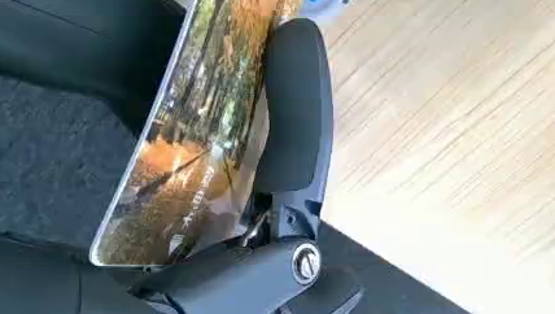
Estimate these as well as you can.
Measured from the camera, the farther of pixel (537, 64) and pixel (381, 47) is pixel (537, 64).
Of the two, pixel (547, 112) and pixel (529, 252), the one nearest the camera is pixel (547, 112).
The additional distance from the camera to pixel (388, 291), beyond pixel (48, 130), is 759 millimetres.
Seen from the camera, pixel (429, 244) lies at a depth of 288 millimetres.
